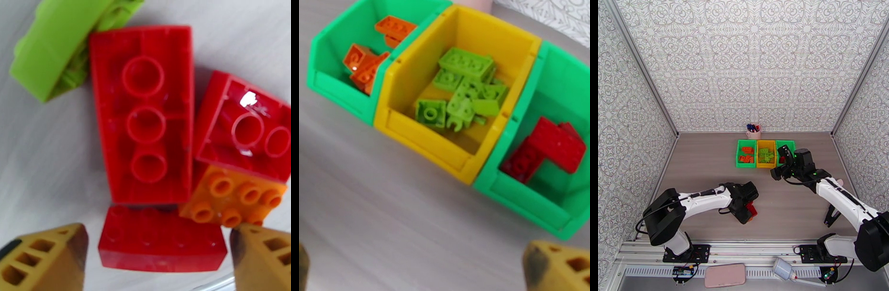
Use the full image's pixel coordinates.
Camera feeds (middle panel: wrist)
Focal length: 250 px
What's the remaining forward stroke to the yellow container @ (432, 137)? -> 15.3 cm.
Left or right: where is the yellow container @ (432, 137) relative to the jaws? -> The answer is right.
